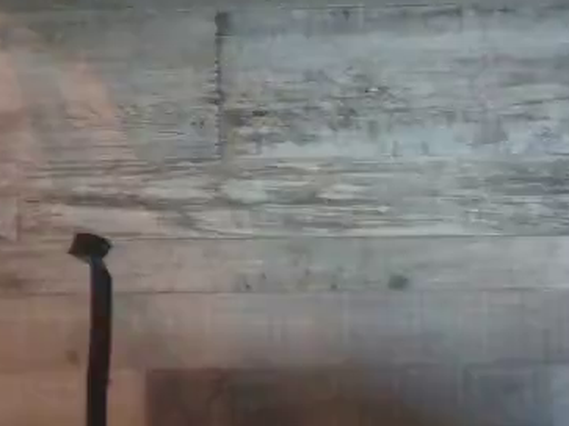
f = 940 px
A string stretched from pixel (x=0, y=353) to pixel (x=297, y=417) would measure 10.4 in.
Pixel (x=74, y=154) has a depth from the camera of 32.9 in.
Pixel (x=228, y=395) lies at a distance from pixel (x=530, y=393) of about 10.3 in.
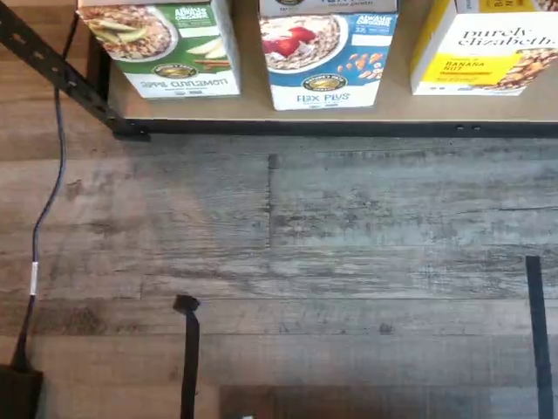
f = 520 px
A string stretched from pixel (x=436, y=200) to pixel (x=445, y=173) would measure 1.6 in.
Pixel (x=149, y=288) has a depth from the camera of 28.7 in.
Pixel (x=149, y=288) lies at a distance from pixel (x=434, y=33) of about 19.0 in.
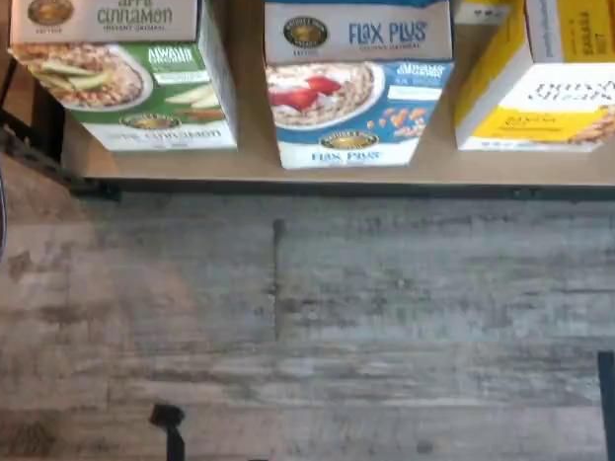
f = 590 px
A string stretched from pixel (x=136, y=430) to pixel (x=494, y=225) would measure 17.4 in.
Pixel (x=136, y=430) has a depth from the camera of 24.8 in.
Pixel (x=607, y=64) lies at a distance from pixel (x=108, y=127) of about 15.3 in.
